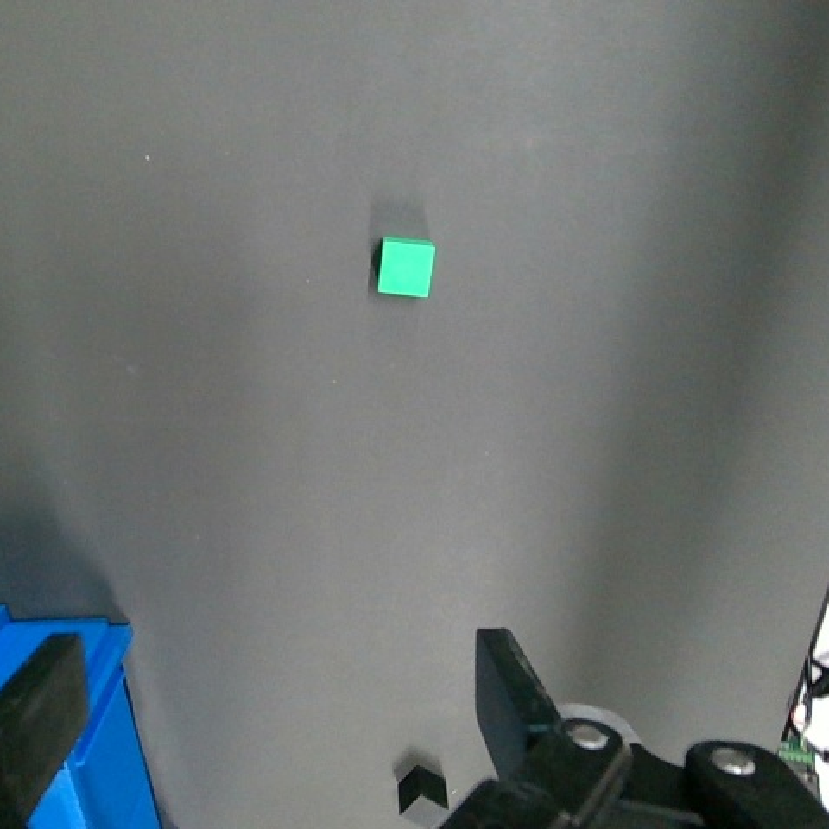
whats the distance gripper tips -> the green cube at (x=406, y=268)
=> Roughly 346 millimeters.
